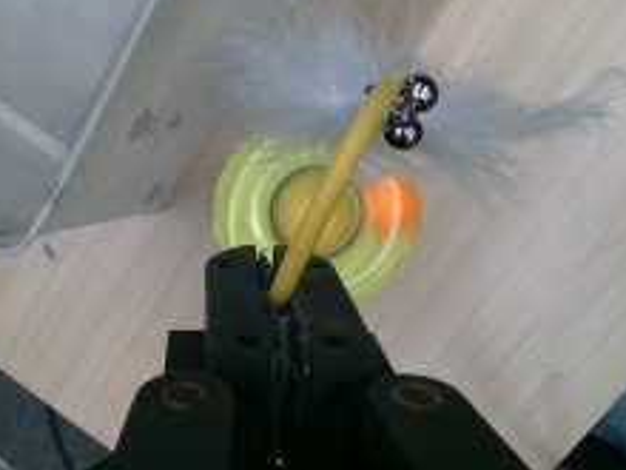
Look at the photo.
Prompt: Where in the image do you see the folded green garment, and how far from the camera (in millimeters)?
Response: This image doesn't seem to have a folded green garment in it.

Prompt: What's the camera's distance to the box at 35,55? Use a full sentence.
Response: The z-distance from the camera to the box at 35,55 is 431 mm.

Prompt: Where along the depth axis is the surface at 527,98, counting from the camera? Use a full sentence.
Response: The z-distance from the camera to the surface at 527,98 is 408 mm.

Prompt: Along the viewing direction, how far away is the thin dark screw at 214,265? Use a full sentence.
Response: This image doesn't seem to have a thin dark screw in it.

